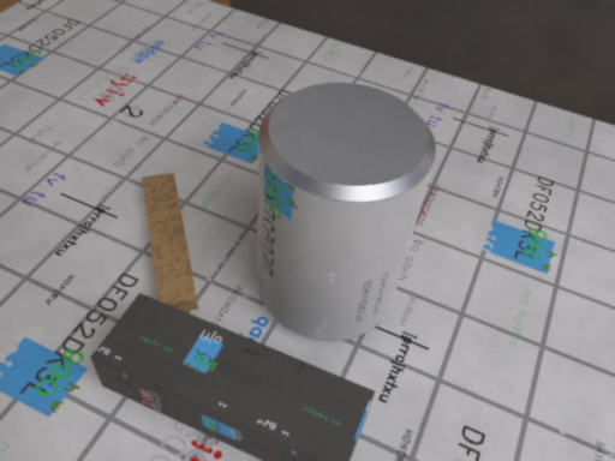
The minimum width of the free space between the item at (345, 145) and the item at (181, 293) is 33 millimetres.
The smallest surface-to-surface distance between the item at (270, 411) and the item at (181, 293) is 8 millimetres.
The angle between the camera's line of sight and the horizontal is 49°.
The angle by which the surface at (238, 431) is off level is 90°.
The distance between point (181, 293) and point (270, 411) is 89 millimetres.
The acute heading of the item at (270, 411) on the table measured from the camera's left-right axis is 23°.
